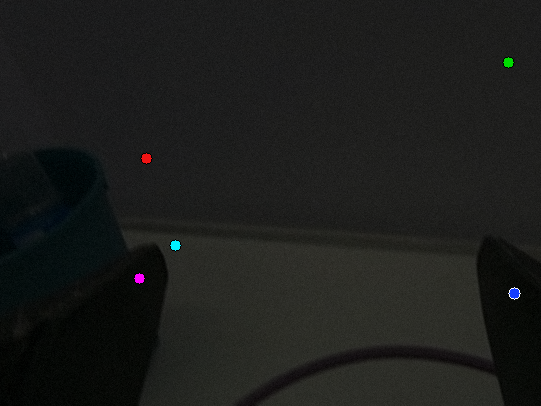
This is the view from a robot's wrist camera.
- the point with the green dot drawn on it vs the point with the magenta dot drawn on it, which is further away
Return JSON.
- {"value": "point with the green dot drawn on it"}
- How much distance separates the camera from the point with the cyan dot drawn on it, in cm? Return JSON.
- {"value_cm": 100.5}
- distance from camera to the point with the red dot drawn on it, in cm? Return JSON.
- {"value_cm": 103.0}
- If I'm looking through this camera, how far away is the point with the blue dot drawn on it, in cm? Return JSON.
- {"value_cm": 11.3}
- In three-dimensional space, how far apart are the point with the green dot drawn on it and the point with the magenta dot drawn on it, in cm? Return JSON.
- {"value_cm": 64.1}
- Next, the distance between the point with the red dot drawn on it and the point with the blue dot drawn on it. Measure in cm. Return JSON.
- {"value_cm": 95.6}
